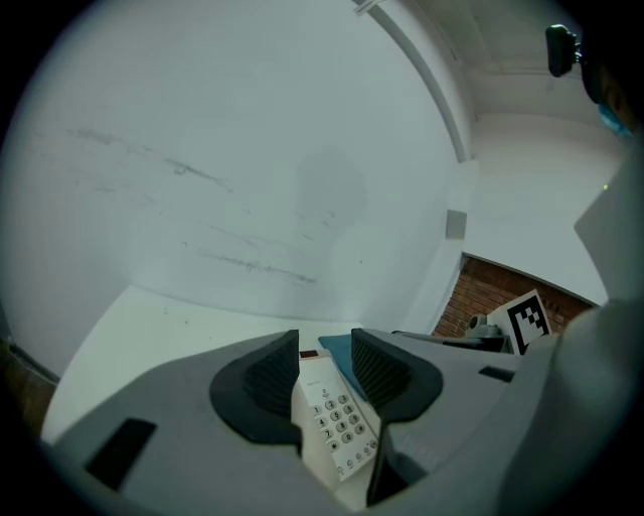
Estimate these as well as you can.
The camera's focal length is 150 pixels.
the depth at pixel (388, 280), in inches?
Approximately 28.1 in.
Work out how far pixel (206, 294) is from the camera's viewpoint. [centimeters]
Approximately 31.8 cm.
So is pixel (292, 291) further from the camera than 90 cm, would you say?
No.
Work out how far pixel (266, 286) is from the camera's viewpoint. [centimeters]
Approximately 39.9 cm.
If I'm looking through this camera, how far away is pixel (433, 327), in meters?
Approximately 1.011 m.
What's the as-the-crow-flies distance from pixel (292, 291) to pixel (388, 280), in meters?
Approximately 0.496 m.
